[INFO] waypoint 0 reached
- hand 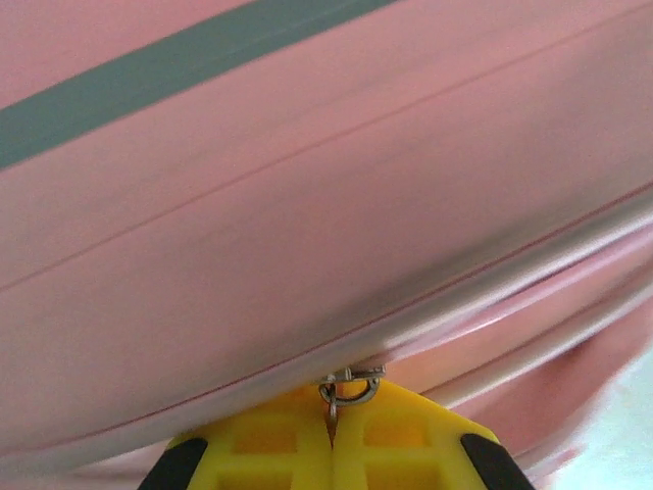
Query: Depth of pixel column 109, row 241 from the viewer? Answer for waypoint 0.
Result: About 86 mm
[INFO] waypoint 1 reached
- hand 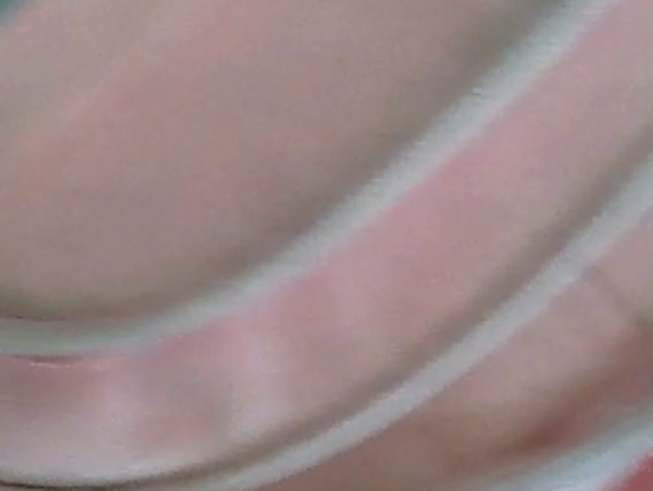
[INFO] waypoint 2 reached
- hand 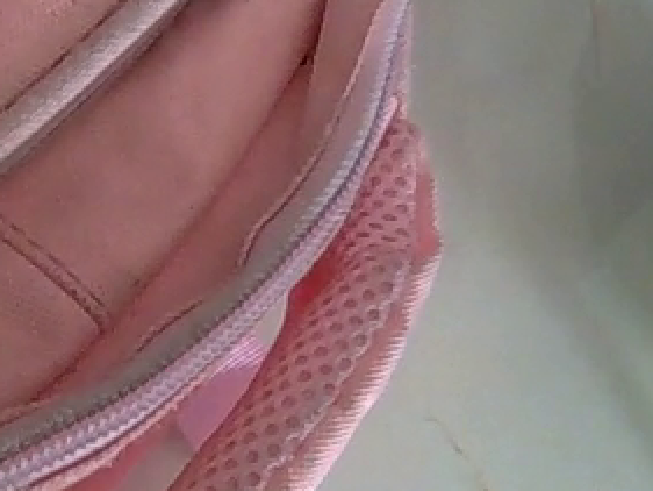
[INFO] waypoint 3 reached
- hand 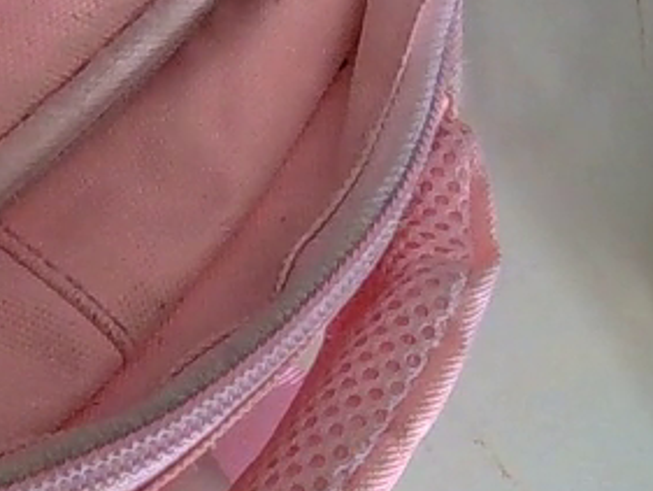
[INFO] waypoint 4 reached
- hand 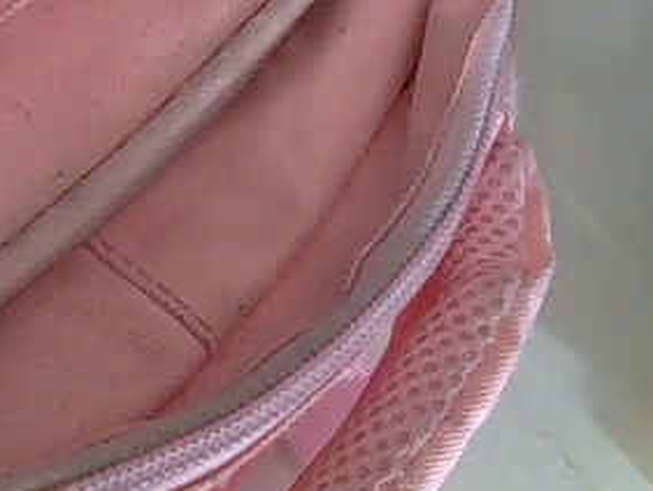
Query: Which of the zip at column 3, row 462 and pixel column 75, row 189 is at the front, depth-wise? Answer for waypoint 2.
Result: The zip at column 3, row 462
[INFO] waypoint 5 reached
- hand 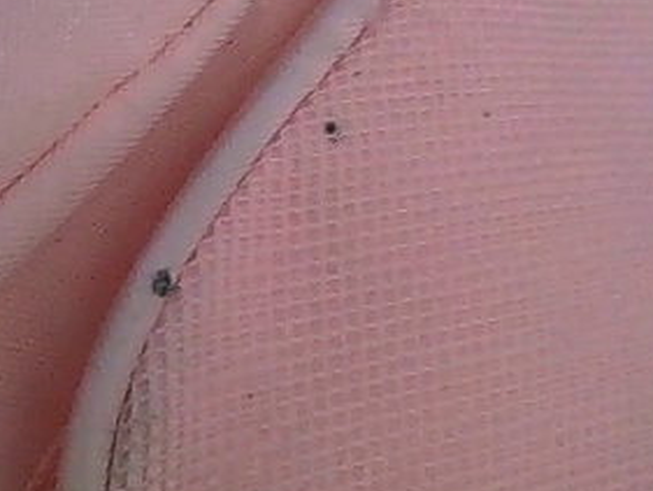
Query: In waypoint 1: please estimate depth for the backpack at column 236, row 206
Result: About 150 mm
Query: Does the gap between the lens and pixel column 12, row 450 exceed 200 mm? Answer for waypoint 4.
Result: Nope
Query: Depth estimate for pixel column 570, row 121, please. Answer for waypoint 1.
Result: About 183 mm
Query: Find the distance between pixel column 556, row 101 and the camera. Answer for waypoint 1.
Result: About 182 mm
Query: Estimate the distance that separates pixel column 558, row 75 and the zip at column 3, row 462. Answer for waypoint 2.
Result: About 232 mm
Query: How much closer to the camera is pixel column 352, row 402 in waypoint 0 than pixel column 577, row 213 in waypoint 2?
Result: 213 mm
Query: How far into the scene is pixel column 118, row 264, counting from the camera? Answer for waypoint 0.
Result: About 86 mm
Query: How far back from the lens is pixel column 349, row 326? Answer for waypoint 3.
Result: About 140 mm
